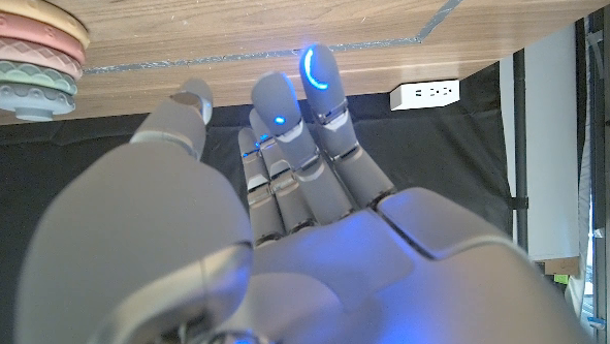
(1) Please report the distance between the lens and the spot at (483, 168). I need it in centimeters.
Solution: 58.6 centimeters
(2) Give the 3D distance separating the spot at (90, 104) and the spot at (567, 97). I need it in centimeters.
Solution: 217.1 centimeters
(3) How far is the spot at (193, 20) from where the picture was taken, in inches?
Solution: 10.2 inches
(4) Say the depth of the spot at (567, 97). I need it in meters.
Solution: 1.369 meters
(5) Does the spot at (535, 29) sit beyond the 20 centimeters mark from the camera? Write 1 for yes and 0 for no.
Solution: 1
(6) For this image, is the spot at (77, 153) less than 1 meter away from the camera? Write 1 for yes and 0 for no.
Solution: 1
